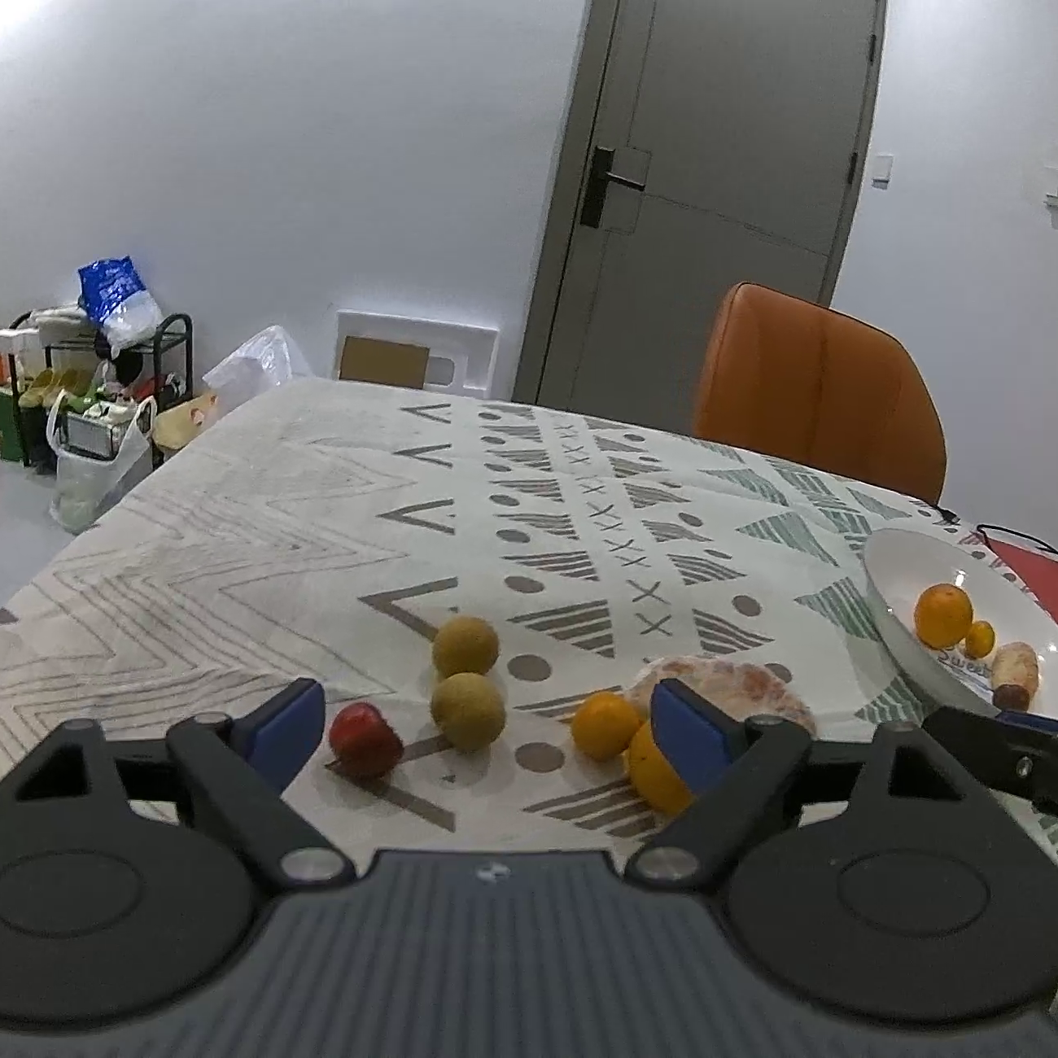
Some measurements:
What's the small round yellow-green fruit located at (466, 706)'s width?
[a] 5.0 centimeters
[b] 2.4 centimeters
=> b
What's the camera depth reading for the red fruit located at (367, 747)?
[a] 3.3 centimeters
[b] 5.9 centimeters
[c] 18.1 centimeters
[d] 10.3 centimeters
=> c
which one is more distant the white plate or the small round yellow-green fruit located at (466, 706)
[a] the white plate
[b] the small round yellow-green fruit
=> a
